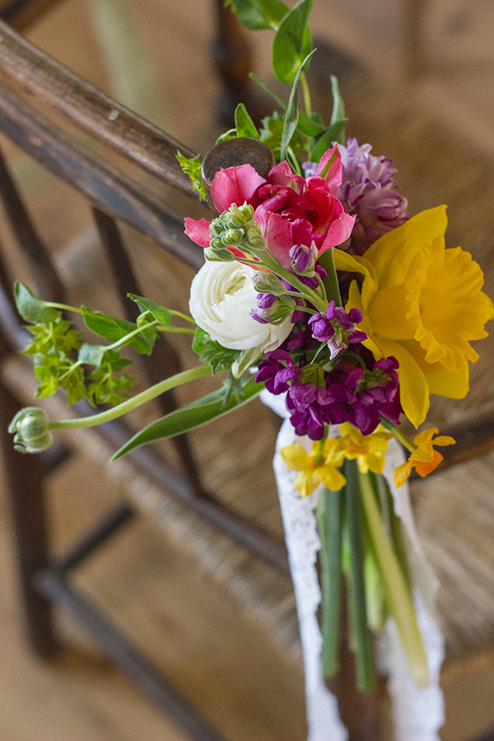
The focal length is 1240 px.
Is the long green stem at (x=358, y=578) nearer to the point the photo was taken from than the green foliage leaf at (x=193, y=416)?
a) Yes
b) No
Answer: b) No
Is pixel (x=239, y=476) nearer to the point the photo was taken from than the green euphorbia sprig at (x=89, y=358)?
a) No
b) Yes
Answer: a) No
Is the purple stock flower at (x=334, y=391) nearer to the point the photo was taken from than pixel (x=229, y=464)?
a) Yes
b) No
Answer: a) Yes
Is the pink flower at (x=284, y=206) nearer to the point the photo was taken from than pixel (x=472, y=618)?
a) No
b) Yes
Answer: b) Yes
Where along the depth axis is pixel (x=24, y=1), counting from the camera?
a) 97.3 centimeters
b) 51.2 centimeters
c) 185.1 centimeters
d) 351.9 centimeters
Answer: a) 97.3 centimeters
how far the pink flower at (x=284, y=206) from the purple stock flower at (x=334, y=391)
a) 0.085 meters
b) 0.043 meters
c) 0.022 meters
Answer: a) 0.085 meters
